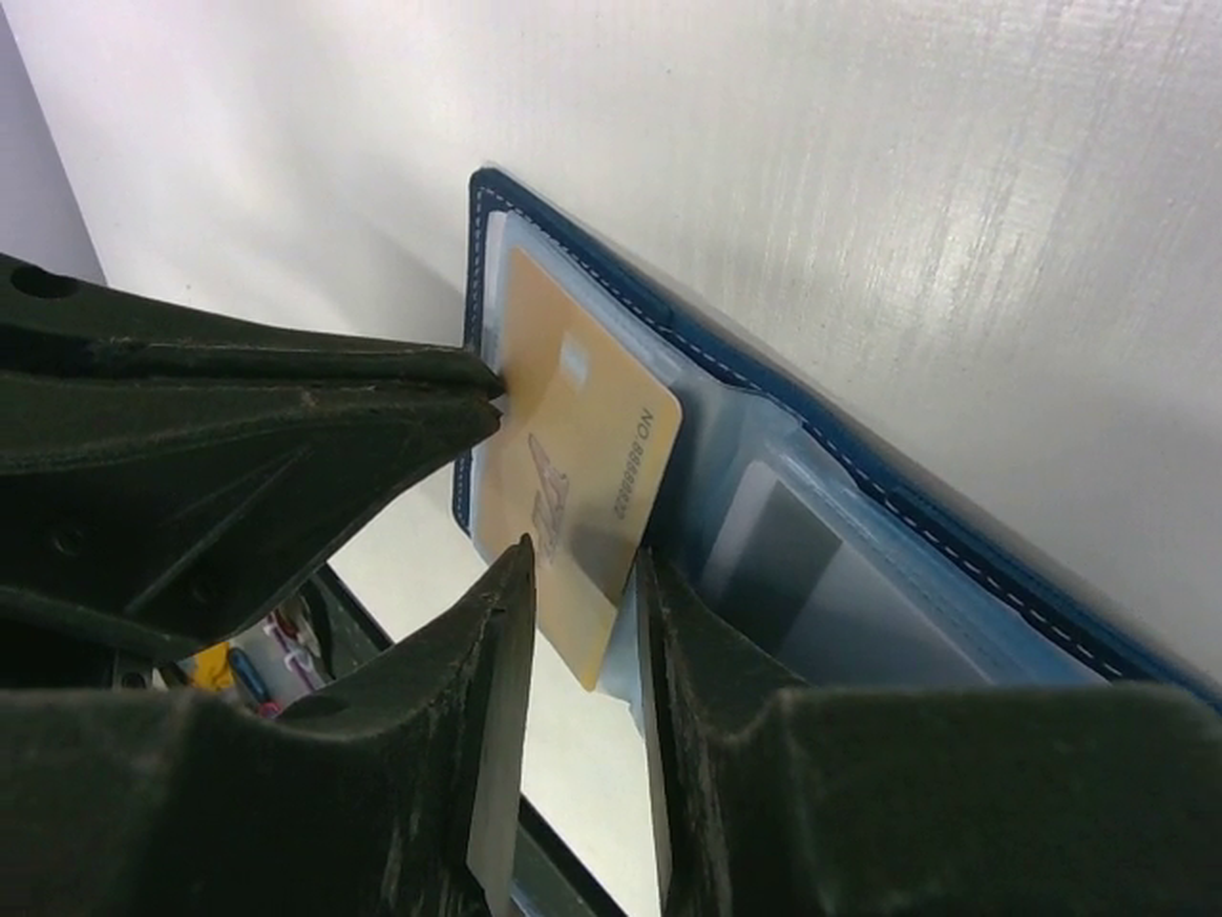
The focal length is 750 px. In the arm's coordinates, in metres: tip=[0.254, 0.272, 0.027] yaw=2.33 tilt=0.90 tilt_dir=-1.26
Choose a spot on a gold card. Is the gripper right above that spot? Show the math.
Gold card: at (569, 469)
Where the gripper would land: (596, 555)
Gap right in the picture: about -0.010 m
Gap up in the picture: about 0.015 m
Picture right, in the arm's axes = (cos(yaw), sin(yaw)) = (cos(2.33), sin(2.33)) = (-0.688, 0.725)
Picture up, in the arm's axes = (-sin(yaw), cos(yaw)) = (-0.725, -0.688)
Move = gap right * picture right + gap up * picture up = -0.010 * (-0.688, 0.725) + 0.015 * (-0.725, -0.688) = (-0.004, -0.018) m
Goal = tip + move = (0.254, 0.272) + (-0.004, -0.018) = (0.250, 0.254) m
Length of the move = sqrt((-0.004)^2 + (-0.018)^2) = 0.018 m
Lined up (within 0.02 m)? 0.018 < 0.02, so yes
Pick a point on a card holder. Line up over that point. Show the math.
Card holder: at (808, 539)
Where the gripper would land: (596, 555)
Gap right in the picture: about 0.046 m
Gap up in the picture: about 0.028 m
Picture right, in the arm's axes = (cos(yaw), sin(yaw)) = (cos(2.33), sin(2.33)) = (-0.688, 0.725)
Picture up, in the arm's axes = (-sin(yaw), cos(yaw)) = (-0.725, -0.688)
Move = gap right * picture right + gap up * picture up = 0.046 * (-0.688, 0.725) + 0.028 * (-0.725, -0.688) = (-0.052, 0.014) m
Goal = tip + move = (0.254, 0.272) + (-0.052, 0.014) = (0.202, 0.286) m
Length of the move = sqrt((-0.052)^2 + 0.014^2) = 0.054 m
Already lined up (within 0.02 m)? 0.054 >= 0.02, so no
